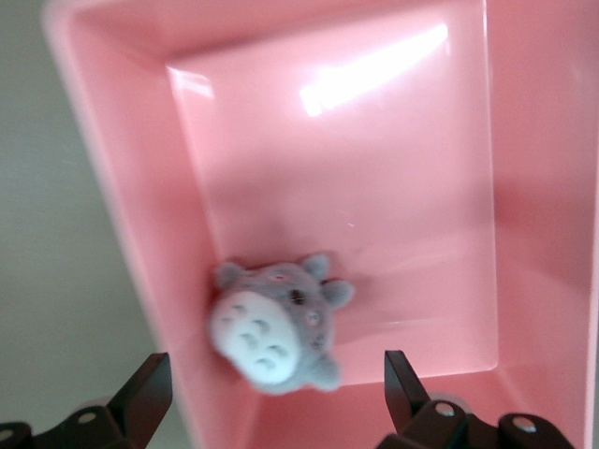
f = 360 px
Operator: Where along the depth axis is the surface at (318, 242), counting from the camera in inches? Reply in plain English.
Robot: Somewhere near 11.5 inches.
Operator: Where along the depth axis is the surface at (215, 406), counting from the camera in inches? Reply in plain English.
Robot: Approximately 10.5 inches.
Operator: What's the range from the camera to the surface at (147, 161) in inches? Reply in plain English.
Robot: The surface at (147, 161) sits about 8.8 inches away.
Operator: The surface at (299, 100) is how far from the camera in inches? Reply in plain English.
Robot: Roughly 10.2 inches from the viewpoint.
